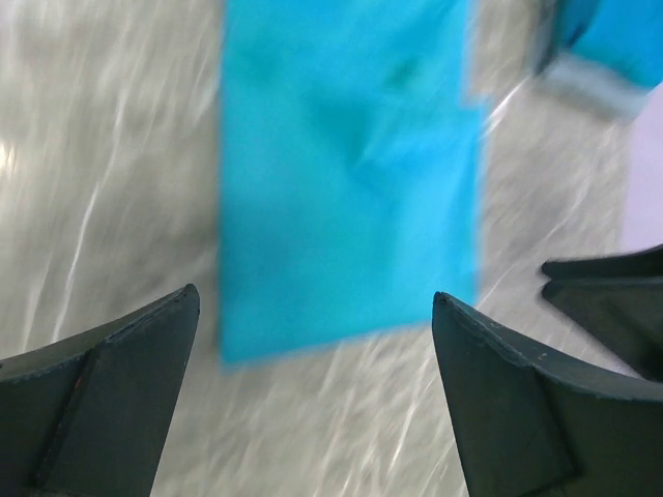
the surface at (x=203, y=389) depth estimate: 23.9 centimetres
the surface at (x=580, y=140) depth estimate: 50.5 centimetres
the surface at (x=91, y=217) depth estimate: 19.5 centimetres
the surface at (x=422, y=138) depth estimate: 31.3 centimetres
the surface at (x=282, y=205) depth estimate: 25.2 centimetres
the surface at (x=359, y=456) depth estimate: 32.6 centimetres
